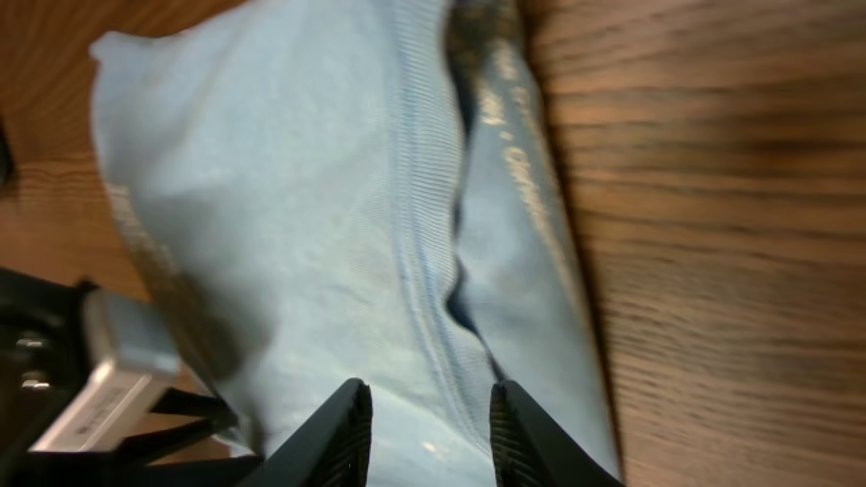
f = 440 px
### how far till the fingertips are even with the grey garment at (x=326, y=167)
The grey garment at (x=326, y=167): 3.3 inches.

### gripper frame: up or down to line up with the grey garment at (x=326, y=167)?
Shift up.

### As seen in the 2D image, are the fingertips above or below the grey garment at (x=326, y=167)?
The fingertips appear below the grey garment at (x=326, y=167) in the 2D image.

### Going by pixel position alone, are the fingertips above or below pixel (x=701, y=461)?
The fingertips appear above pixel (x=701, y=461) in the photo.

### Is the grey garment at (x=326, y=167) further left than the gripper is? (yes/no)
yes

